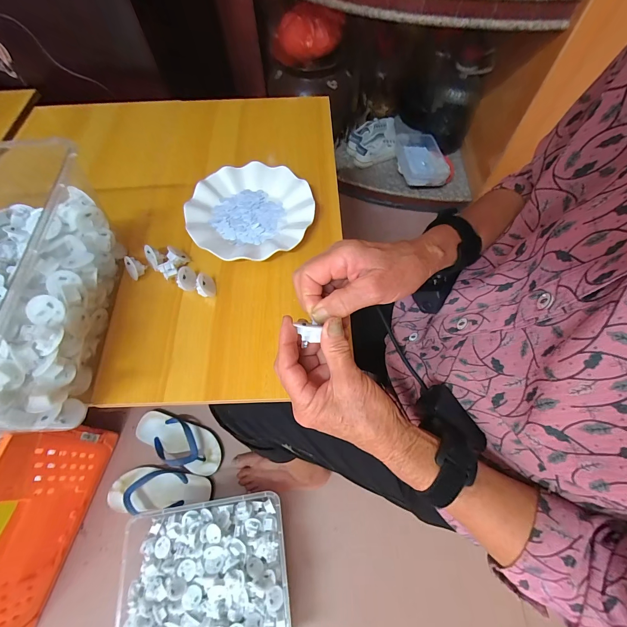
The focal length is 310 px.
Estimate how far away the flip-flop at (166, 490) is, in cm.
73.2
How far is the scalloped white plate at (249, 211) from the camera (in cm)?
46.0
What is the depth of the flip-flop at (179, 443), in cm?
77.4
